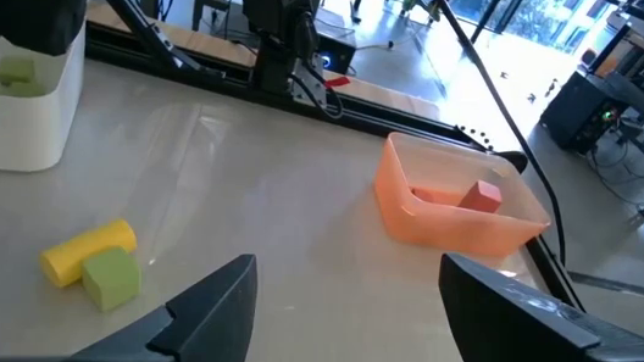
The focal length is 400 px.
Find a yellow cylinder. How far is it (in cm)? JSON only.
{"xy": [64, 257], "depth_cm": 27.5}
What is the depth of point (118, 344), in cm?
6.0
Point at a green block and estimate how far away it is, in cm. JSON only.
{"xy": [110, 267], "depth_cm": 27.8}
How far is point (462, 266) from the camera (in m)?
0.098
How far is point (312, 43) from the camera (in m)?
0.519
